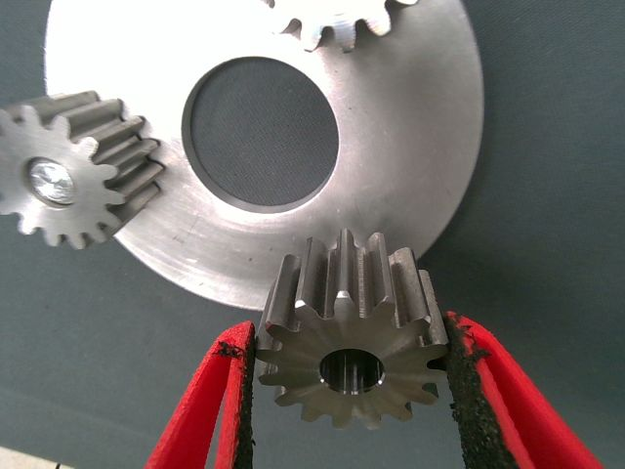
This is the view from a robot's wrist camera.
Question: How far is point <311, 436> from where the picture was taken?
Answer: 19.9 cm, roughly.

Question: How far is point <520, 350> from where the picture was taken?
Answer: 16.3 cm, roughly.

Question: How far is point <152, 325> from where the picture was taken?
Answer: 17.0 cm, roughly.

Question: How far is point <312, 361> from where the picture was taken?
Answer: 8.8 cm, roughly.

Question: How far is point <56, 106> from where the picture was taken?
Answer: 9.8 cm, roughly.

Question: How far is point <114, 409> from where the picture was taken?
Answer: 19.9 cm, roughly.

